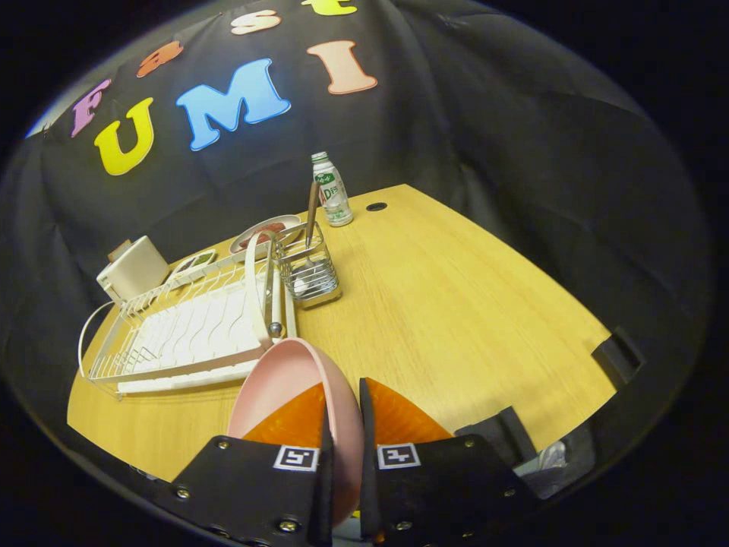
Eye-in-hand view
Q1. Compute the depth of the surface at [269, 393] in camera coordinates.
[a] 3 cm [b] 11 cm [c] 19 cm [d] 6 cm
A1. c

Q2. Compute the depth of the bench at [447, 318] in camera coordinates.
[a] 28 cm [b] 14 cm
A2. a

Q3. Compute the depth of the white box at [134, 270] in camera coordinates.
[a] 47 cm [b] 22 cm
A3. a

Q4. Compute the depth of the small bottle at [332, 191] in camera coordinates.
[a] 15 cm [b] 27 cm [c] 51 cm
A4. c

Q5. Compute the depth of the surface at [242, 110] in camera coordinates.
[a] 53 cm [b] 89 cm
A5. a

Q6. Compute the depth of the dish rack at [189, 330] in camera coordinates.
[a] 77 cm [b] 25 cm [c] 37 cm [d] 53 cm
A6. c

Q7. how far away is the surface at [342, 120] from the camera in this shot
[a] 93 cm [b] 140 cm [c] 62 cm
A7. c

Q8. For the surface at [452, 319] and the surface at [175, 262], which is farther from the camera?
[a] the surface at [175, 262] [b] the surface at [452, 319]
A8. a

